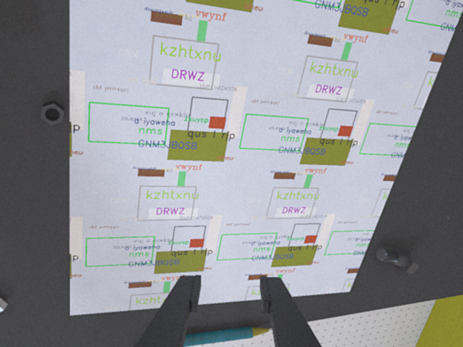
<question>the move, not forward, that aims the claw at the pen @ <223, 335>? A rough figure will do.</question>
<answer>Correction is 1 centimetre left and 11 centimetres down.</answer>
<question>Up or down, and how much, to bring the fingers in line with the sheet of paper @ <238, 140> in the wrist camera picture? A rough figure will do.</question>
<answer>4 centimetres up relative to the gripper axis.</answer>
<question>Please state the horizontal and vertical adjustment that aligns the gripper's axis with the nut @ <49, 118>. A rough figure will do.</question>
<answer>9 centimetres left and 5 centimetres up.</answer>
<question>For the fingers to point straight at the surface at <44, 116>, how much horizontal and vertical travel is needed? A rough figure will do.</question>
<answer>9 centimetres left and 6 centimetres up, then it's aligned.</answer>
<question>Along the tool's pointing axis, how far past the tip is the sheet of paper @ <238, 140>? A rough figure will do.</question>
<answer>10 centimetres from the fingertips.</answer>
